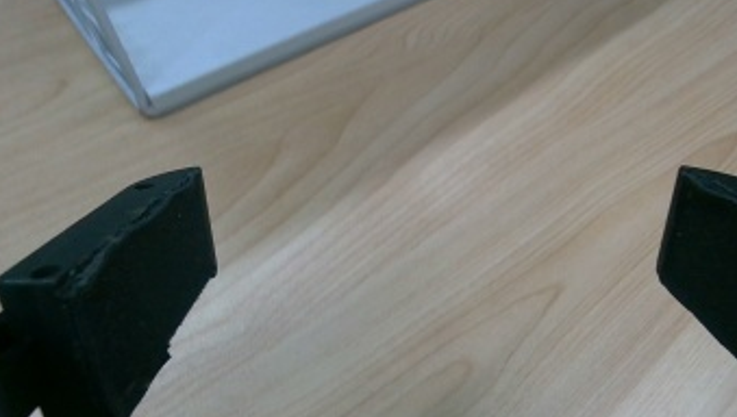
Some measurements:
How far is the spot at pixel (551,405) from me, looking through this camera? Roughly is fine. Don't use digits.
sixteen centimetres
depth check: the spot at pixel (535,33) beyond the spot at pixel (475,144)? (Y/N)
Y
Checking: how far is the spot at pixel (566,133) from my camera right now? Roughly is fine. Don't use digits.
twenty-three centimetres
